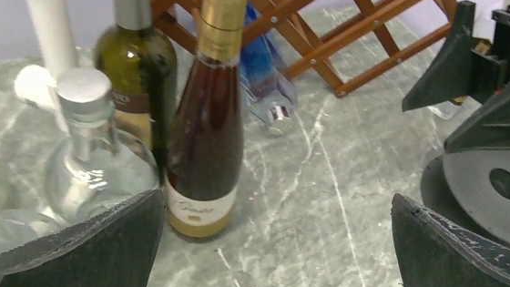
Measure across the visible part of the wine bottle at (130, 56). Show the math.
Real size ~ 7.0 cm
Edge pixels: (94, 56), (176, 56)
Size in the image = 176 - 94 = 82 px
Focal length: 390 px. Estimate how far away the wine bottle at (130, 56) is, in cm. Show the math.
Distance from the camera = focal length * real size / size in the image = 390 * 7.0 / 82 = 33.3 cm
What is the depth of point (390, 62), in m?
0.636
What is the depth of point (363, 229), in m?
0.530
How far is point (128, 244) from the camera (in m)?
0.117
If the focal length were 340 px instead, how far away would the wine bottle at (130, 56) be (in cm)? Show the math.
Distance from the camera = focal length * real size / size in the image = 340 * 7.0 / 82 = 29.0 cm
